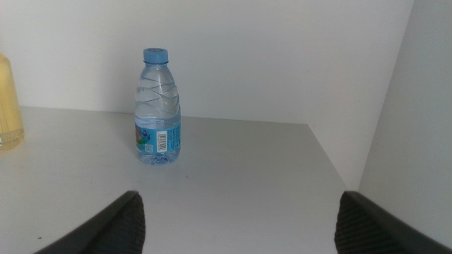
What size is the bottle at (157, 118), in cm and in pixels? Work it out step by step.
Physical span ~ 17.2 cm
Edge pixels: (157, 48), (157, 164)
Apparent span = 164 - 48 = 116 px
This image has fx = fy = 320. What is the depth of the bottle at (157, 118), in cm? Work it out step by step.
Depth = focal length * physical span / apparent span = 320 * 17.2 / 116 = 47.4 cm
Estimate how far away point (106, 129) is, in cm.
58.1
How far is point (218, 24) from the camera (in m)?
0.592
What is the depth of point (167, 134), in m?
0.474
